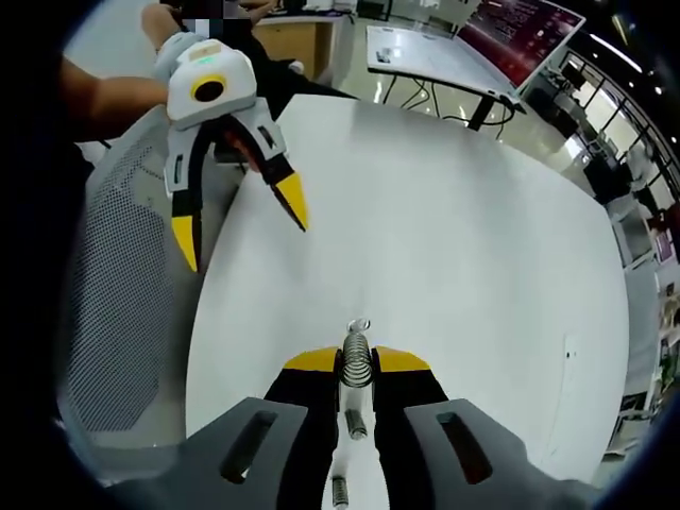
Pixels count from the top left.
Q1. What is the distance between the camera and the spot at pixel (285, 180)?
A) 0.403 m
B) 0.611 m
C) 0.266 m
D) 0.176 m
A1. D) 0.176 m

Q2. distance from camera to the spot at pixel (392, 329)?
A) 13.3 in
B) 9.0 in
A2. B) 9.0 in

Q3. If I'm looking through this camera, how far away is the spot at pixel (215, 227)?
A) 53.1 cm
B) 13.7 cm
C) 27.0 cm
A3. C) 27.0 cm

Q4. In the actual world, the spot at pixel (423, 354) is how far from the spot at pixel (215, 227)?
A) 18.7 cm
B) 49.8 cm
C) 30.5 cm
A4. C) 30.5 cm

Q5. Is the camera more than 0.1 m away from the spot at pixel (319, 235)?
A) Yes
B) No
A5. A) Yes

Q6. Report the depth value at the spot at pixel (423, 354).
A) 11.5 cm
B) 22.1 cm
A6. B) 22.1 cm

